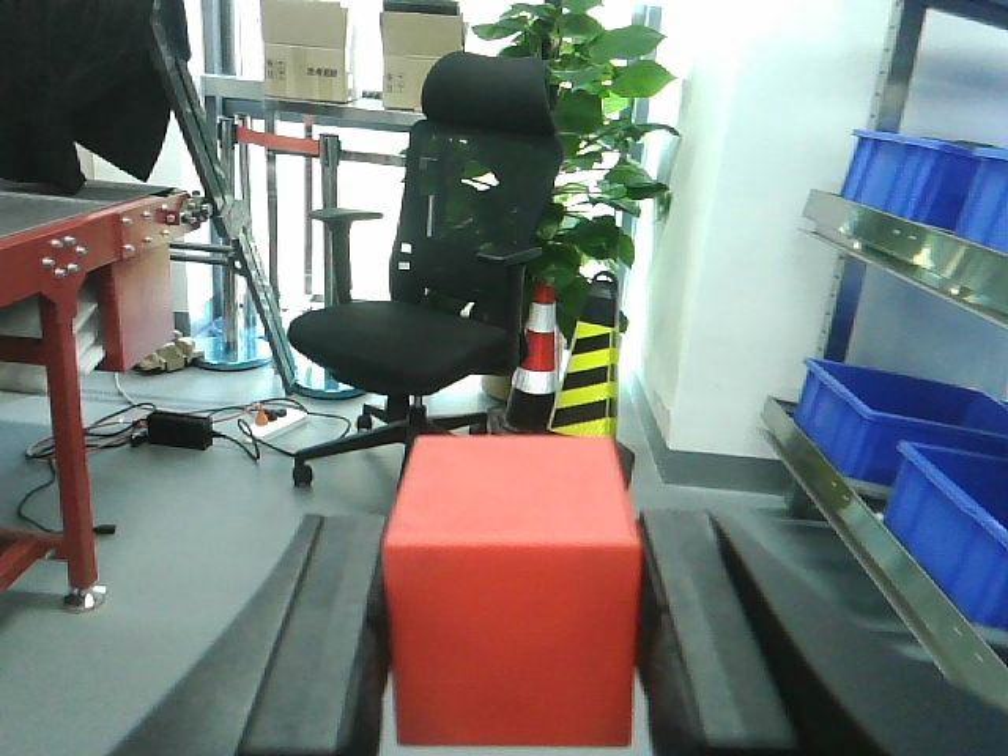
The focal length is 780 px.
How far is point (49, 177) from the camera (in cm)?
167.6
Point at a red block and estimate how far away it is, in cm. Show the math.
Position in the image: (512, 591)
Endpoints: (385, 589), (640, 589)
Size in pixels = 640 - 385 = 255 px
Actual size: about 3.0 cm
Depth = focal length * actual size / size in pixels = 780 * 3.0 / 255 = 9.2 cm
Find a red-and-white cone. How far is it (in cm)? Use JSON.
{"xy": [539, 355], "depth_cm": 249.9}
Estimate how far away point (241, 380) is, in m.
2.808
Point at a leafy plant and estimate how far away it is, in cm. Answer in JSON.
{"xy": [583, 95], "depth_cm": 224.1}
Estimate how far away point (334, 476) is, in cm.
218.8
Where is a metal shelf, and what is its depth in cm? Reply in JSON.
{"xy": [882, 237], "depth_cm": 155.2}
